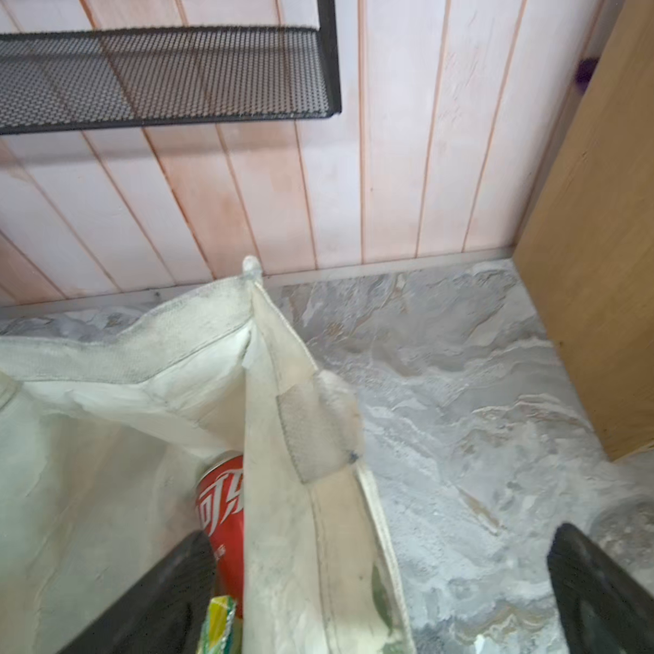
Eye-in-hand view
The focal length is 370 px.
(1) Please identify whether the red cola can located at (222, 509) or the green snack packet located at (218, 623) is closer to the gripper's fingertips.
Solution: the green snack packet
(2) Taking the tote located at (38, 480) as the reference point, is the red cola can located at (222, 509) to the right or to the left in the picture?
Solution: right
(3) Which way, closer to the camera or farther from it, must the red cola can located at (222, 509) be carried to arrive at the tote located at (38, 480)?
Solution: closer
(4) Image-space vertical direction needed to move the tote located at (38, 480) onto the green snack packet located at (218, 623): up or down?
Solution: down
